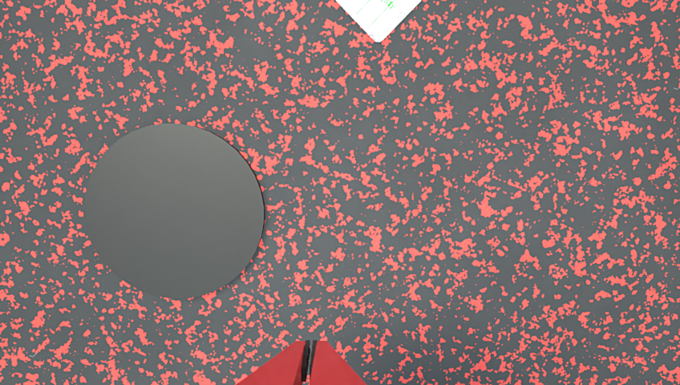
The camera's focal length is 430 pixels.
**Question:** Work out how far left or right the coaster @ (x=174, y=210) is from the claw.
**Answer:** Left: 0.082 m.

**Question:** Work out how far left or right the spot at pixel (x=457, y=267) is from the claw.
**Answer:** Right: 0.077 m.

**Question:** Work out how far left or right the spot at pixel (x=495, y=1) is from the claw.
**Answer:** Right: 0.092 m.

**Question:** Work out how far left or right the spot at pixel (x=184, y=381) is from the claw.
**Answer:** Left: 0.083 m.

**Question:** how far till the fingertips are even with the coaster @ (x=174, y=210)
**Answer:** 0.100 m.

